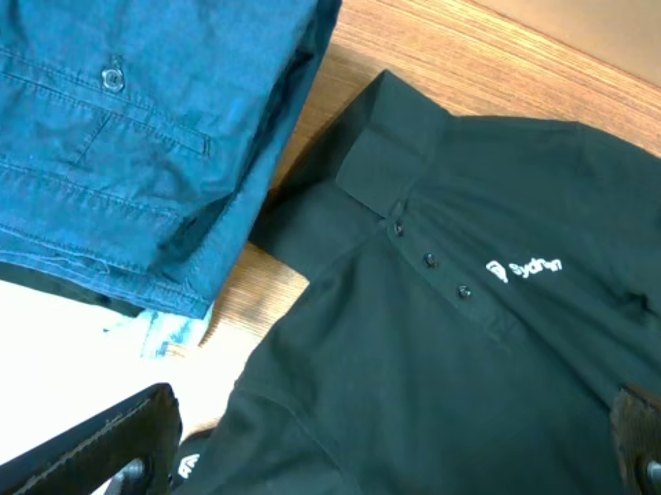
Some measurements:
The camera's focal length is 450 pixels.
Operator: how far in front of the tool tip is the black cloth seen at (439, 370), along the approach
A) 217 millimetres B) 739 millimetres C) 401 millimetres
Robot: A
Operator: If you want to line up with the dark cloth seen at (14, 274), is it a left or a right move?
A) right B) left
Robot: B
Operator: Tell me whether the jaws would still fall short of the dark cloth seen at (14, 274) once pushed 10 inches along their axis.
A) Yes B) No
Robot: B
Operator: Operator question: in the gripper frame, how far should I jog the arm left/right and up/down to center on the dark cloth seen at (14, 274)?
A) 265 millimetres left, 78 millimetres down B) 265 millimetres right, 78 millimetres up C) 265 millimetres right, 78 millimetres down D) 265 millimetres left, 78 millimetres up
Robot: A
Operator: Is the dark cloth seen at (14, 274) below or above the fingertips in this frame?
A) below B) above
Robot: B
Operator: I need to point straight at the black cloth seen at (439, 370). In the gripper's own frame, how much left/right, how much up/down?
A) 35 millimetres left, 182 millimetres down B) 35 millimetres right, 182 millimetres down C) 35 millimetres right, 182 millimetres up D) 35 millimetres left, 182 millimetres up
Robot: B
